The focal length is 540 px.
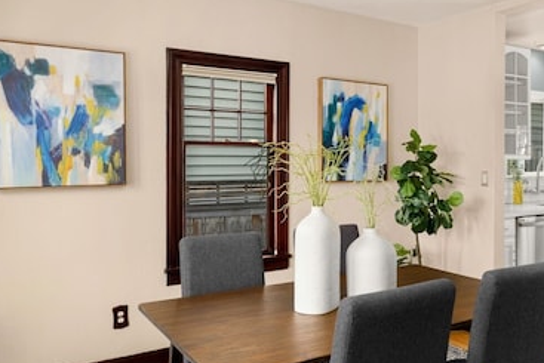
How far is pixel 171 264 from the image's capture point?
3.60m

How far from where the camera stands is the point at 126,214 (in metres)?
3.46

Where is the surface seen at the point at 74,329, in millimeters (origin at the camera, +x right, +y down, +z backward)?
(-1113, 849, -3338)

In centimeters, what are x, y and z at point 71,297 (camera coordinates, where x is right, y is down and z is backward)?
(-113, 66, -332)

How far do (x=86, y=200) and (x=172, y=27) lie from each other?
1.19 meters

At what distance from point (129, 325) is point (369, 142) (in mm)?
2181

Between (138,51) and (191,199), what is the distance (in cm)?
152

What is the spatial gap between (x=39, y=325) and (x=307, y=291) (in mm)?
1886

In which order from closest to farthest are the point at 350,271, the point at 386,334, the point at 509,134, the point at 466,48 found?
the point at 386,334 < the point at 350,271 < the point at 466,48 < the point at 509,134

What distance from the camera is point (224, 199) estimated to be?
4660 millimetres

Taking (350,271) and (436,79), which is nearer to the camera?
(350,271)

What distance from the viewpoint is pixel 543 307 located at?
1731mm

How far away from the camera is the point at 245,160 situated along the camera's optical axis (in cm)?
441

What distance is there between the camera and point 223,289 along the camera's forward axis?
8.46 feet

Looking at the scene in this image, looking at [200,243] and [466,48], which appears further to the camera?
[466,48]

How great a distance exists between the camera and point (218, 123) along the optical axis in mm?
4333

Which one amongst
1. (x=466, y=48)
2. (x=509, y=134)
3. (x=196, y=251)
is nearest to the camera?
(x=196, y=251)

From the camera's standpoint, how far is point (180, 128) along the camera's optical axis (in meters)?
3.59

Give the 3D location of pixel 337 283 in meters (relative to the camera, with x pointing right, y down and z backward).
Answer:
(0.26, 0.40, -2.11)

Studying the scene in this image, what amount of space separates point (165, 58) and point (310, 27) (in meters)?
1.15

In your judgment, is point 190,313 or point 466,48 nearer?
point 190,313

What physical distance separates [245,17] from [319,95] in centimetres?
78

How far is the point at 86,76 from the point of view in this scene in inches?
129
